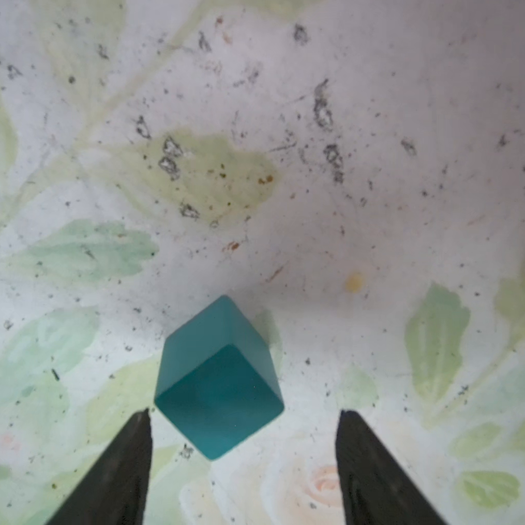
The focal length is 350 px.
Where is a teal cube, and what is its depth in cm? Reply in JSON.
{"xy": [218, 396], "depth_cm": 10.5}
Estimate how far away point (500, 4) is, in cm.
11.1
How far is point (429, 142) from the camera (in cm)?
12.0
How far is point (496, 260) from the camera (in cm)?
13.6
